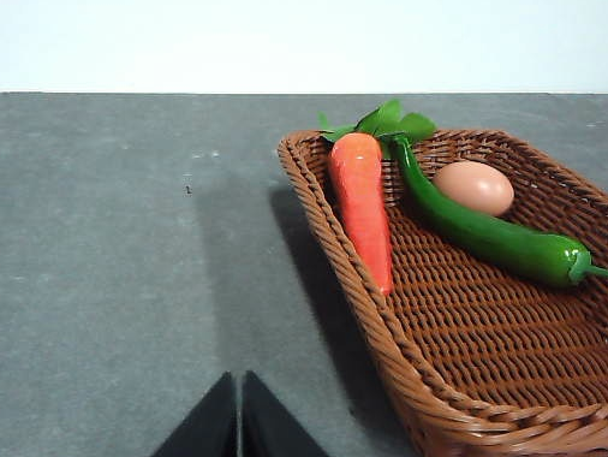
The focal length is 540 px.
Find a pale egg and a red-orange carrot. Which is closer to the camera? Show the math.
Pale egg: pixel (475, 188), depth ≈ 40.1 cm
Red-orange carrot: pixel (365, 207), depth ≈ 36.0 cm
Depths: 36.0 < 40.1
Answer: red-orange carrot
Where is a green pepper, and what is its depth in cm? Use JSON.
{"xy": [489, 235], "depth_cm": 36.2}
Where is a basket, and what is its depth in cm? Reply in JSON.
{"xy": [472, 351], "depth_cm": 29.8}
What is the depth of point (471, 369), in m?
0.29
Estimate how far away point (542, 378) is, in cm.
28.2
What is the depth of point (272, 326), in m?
0.33
